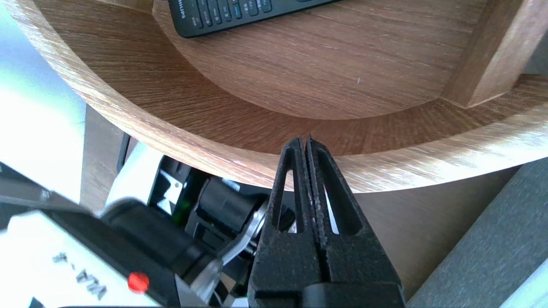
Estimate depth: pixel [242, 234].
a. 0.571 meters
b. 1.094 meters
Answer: a
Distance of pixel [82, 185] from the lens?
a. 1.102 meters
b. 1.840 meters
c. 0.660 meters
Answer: a
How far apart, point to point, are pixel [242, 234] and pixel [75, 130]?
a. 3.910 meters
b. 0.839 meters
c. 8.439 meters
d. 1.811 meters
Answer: b
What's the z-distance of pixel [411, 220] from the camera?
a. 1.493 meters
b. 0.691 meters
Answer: b
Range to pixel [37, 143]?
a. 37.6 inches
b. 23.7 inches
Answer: a
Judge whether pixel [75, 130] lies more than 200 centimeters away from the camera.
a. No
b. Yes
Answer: a
